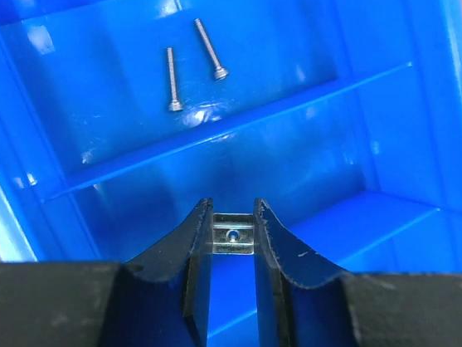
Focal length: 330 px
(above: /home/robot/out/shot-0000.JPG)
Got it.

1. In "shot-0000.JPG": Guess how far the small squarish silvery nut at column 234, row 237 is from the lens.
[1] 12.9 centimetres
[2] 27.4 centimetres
[1]
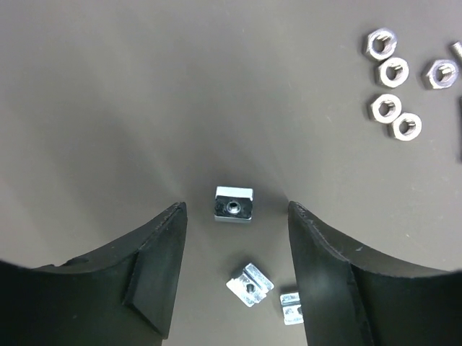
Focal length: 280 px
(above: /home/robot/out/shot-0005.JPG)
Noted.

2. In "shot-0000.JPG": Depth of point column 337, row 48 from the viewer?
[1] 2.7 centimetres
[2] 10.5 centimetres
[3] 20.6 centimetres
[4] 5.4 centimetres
[3]
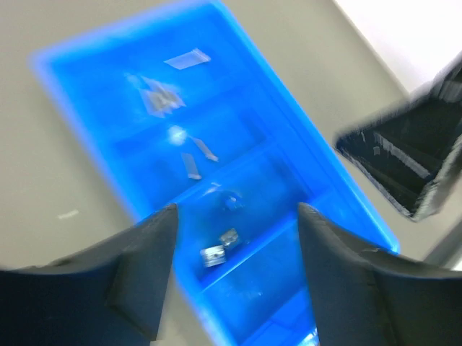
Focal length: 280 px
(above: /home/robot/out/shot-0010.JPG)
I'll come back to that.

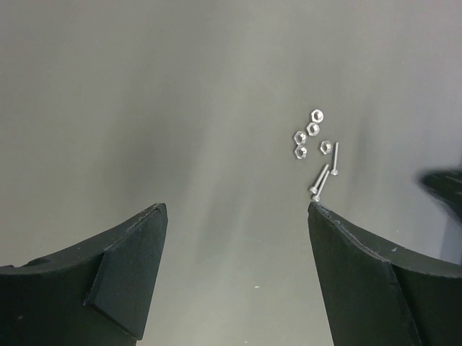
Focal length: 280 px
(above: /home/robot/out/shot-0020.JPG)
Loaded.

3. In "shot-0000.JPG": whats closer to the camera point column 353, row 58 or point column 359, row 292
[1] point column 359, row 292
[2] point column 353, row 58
[1]
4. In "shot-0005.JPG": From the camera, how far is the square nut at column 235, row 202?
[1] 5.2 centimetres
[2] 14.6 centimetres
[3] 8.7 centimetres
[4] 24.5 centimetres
[2]
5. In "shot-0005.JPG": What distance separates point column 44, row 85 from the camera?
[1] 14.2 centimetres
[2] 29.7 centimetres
[1]
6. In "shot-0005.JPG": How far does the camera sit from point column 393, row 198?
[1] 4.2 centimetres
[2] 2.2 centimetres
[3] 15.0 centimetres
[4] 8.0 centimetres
[3]
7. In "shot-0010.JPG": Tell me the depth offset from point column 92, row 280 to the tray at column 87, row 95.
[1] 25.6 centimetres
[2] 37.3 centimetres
[1]
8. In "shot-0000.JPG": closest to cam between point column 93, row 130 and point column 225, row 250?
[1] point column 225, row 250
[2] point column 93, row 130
[1]
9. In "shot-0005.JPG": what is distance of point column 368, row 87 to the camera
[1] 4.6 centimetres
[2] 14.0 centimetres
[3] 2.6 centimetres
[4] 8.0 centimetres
[2]
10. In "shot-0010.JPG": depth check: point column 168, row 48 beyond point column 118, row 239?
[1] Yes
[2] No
[1]
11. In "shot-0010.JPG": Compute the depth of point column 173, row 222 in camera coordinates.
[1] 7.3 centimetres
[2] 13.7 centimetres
[2]
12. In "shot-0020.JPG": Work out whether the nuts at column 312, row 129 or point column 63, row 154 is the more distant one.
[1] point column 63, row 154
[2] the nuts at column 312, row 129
[2]
